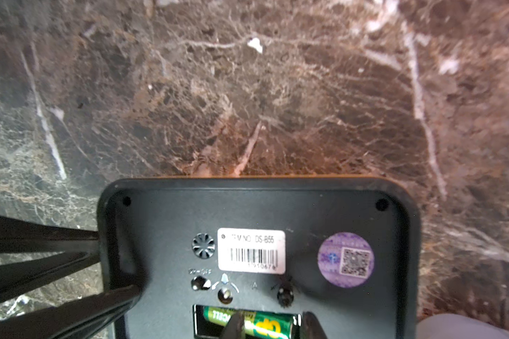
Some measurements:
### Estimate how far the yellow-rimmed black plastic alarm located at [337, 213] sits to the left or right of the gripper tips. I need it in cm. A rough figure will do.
Approximately 3 centimetres to the right.

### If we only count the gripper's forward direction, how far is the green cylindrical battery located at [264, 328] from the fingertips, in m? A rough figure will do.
The green cylindrical battery located at [264, 328]: 0.01 metres.

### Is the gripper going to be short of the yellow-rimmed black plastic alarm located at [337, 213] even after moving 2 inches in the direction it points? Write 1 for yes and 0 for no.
0

